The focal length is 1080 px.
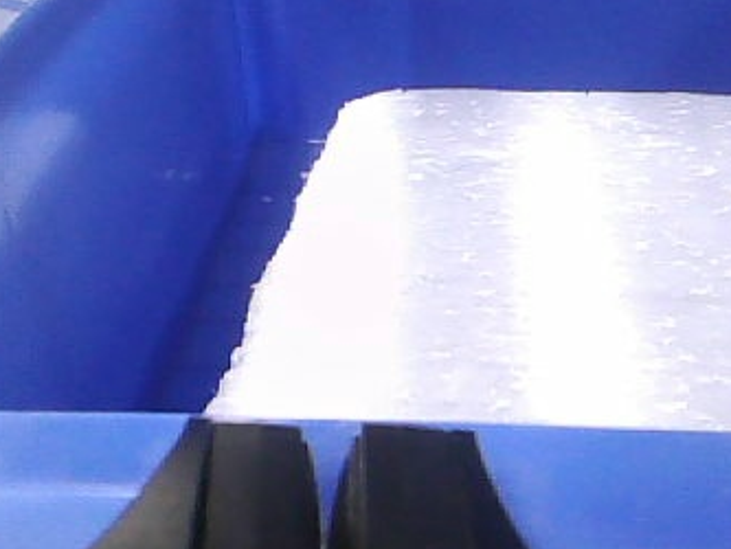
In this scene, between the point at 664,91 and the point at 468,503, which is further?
the point at 664,91

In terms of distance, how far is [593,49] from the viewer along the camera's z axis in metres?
0.578

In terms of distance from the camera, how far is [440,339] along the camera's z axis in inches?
12.16

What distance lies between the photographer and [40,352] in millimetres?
302

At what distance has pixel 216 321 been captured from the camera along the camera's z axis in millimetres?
439

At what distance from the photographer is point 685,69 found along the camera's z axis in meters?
0.578

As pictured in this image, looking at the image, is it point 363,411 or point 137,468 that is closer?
point 137,468

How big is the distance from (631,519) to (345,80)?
504 millimetres

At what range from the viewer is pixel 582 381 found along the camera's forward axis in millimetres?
286

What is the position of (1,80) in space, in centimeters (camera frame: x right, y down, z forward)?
(-9.6, -5.1, 28.1)

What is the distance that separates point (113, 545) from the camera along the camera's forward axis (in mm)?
91

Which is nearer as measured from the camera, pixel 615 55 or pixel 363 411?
pixel 363 411

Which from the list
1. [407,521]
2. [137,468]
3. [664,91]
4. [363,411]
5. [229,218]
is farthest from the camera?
[664,91]

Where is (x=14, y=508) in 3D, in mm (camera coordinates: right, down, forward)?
(-41, 28, 126)

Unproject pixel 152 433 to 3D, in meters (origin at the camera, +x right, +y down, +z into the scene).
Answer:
(-0.026, 0.019, 0.130)

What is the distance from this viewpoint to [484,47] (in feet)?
1.915

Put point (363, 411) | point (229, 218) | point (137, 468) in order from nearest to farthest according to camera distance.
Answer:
point (137, 468), point (363, 411), point (229, 218)

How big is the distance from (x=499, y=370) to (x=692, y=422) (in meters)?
0.050

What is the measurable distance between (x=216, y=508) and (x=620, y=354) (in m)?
0.215

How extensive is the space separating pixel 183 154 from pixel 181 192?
1.7cm

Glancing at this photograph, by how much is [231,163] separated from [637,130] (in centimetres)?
20.6

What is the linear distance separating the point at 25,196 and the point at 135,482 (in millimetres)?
187

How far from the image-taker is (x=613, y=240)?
1.179ft
